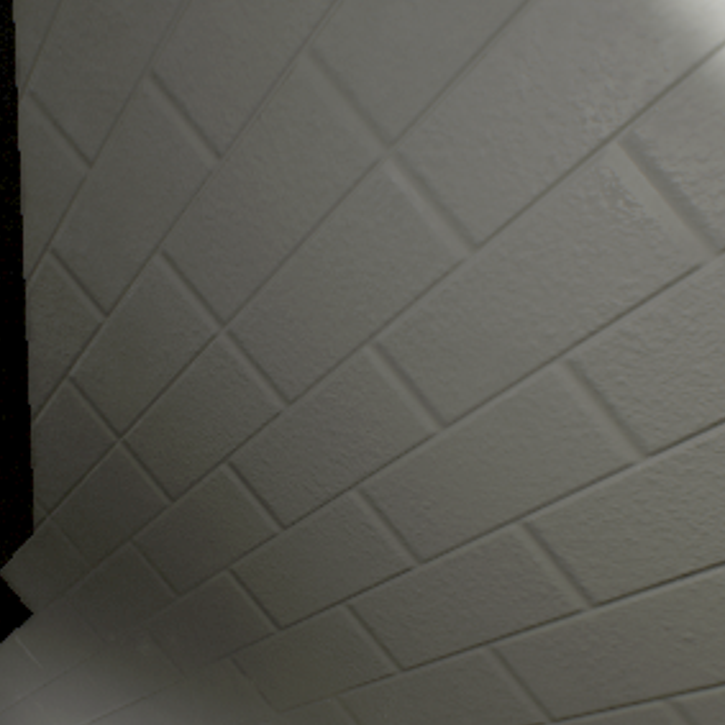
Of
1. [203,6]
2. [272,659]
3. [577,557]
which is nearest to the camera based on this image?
[203,6]

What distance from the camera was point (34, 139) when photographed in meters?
1.35

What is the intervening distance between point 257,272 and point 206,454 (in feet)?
1.27

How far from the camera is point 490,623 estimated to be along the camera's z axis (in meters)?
1.32

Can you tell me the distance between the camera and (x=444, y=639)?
138 centimetres

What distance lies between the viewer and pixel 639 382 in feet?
3.52

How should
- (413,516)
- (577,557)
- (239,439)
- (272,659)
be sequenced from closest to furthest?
1. (577,557)
2. (413,516)
3. (239,439)
4. (272,659)

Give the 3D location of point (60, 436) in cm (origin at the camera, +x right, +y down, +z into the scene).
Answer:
(-64, 16, 165)

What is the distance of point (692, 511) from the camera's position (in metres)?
1.10

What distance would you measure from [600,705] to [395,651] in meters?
0.34

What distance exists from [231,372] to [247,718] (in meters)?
0.89

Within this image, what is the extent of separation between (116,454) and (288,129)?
767 mm

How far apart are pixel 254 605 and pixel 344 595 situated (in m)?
0.23

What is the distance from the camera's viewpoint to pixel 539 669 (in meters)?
1.32

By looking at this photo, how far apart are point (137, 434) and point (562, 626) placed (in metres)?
0.82

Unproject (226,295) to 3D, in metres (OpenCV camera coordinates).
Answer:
(-0.22, -0.10, 1.30)

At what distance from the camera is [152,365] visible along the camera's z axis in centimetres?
144

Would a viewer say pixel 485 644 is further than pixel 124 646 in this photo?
No

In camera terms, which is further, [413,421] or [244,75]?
[413,421]

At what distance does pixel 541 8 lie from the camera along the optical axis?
3.17 ft

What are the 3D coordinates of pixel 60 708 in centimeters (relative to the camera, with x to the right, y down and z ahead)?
(-89, 103, 221)

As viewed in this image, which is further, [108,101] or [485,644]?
[485,644]

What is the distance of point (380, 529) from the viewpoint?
1349mm
